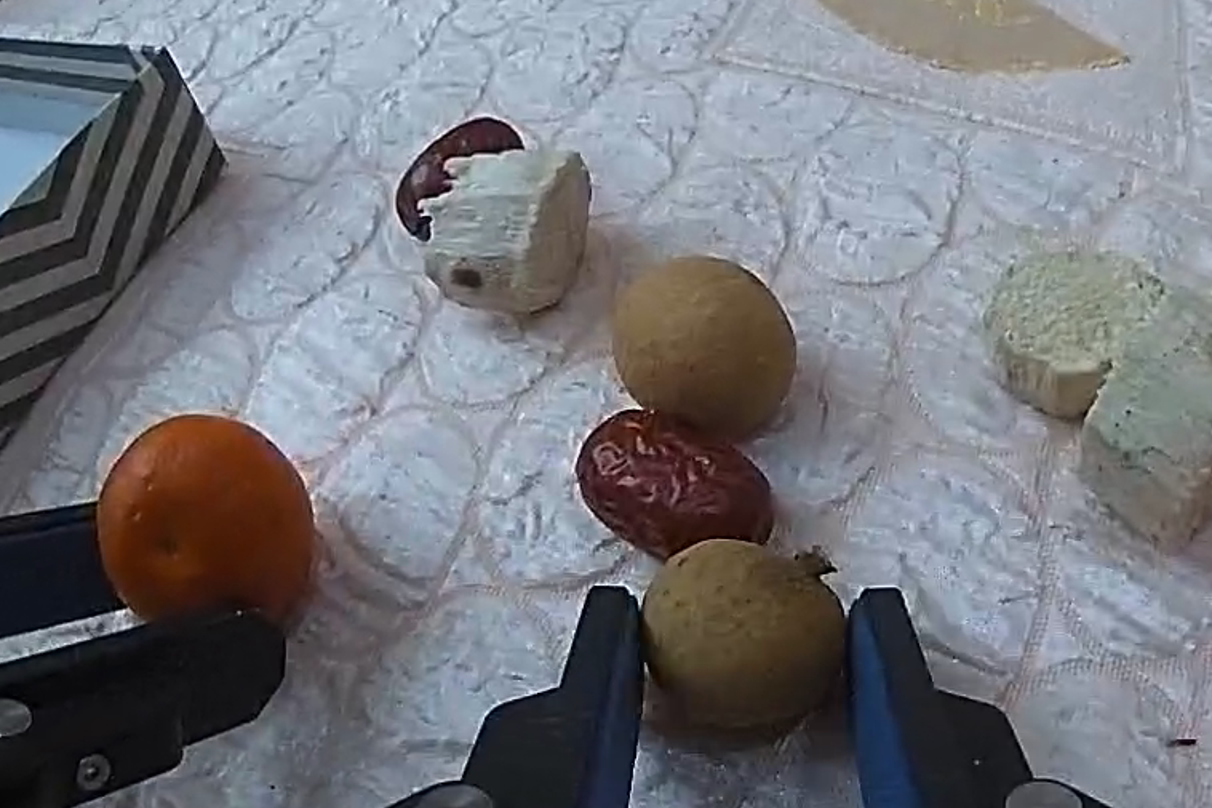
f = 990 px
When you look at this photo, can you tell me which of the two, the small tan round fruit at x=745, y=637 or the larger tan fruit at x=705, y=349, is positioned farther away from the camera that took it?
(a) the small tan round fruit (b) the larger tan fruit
(b) the larger tan fruit
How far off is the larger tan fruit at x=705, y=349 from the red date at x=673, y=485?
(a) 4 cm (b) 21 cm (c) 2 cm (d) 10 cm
(c) 2 cm
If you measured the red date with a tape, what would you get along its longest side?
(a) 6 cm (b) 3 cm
(b) 3 cm
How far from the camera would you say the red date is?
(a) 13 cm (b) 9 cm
(a) 13 cm
